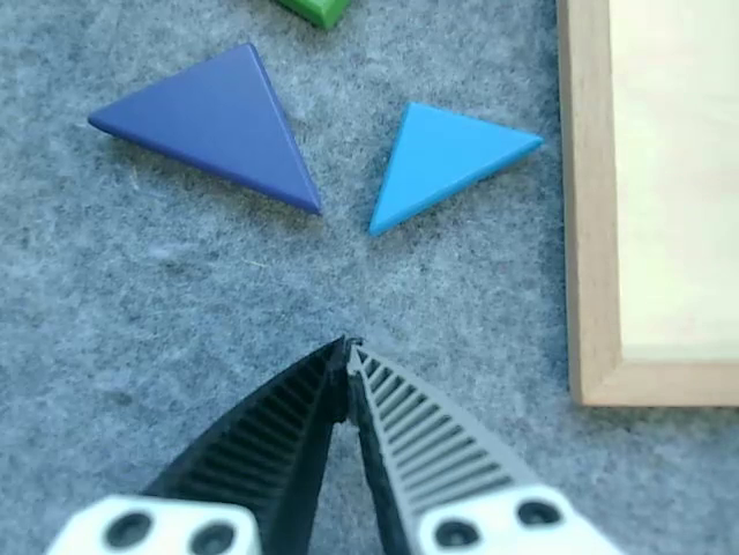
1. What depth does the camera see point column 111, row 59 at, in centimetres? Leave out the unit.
14
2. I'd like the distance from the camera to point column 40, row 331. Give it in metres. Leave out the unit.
0.14
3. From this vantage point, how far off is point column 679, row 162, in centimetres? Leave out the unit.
13
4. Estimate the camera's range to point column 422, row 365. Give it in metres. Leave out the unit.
0.13
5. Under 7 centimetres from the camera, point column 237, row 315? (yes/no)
No.
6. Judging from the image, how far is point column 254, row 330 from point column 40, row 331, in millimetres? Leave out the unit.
58
